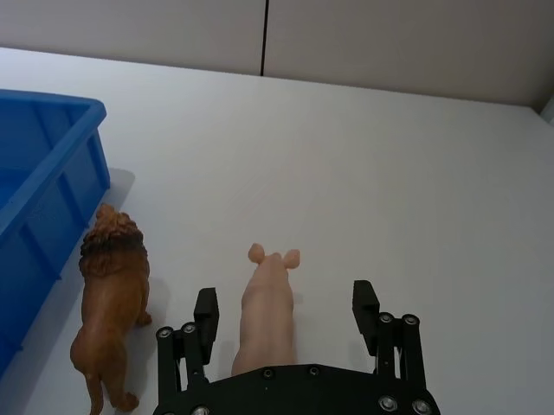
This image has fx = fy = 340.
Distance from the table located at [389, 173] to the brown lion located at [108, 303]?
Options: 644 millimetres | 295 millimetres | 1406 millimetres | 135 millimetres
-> 295 millimetres
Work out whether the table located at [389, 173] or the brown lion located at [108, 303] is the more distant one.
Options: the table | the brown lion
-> the table
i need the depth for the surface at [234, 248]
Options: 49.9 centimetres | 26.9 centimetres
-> 26.9 centimetres
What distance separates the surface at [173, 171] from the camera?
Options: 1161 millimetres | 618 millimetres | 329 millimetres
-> 329 millimetres
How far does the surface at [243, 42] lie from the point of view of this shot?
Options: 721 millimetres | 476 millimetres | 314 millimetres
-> 476 millimetres
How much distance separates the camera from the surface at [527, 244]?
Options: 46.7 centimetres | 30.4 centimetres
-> 30.4 centimetres
